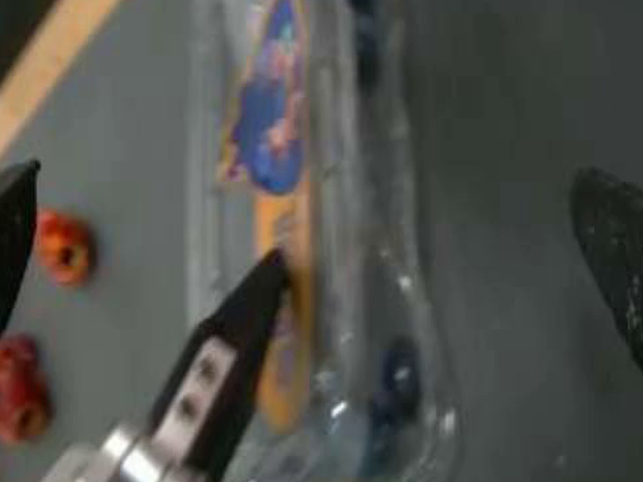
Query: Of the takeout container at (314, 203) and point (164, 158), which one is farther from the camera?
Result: point (164, 158)
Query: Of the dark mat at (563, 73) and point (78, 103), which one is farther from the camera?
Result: point (78, 103)
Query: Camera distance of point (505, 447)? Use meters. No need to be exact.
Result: 0.20 m
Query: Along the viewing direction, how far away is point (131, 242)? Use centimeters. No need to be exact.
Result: 37 cm
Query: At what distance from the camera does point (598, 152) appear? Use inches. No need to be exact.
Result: 8 in
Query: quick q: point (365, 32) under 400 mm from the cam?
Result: yes
